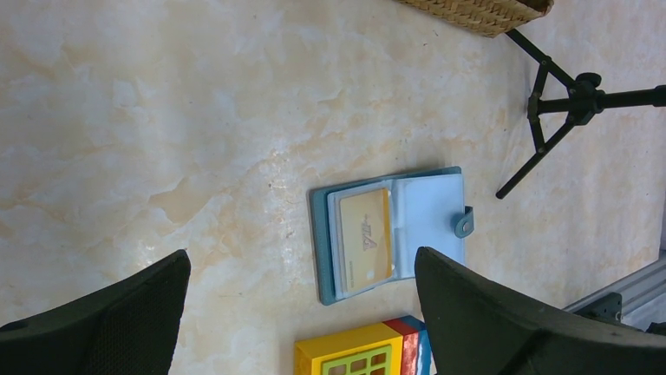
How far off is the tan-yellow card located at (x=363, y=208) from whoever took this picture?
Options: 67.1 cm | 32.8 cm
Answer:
32.8 cm
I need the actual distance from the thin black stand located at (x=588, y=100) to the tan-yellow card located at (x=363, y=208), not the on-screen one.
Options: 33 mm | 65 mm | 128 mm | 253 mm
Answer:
253 mm
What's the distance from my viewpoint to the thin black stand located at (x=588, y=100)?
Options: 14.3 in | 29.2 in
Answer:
14.3 in
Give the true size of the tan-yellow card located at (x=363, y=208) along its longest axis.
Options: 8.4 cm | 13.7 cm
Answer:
8.4 cm
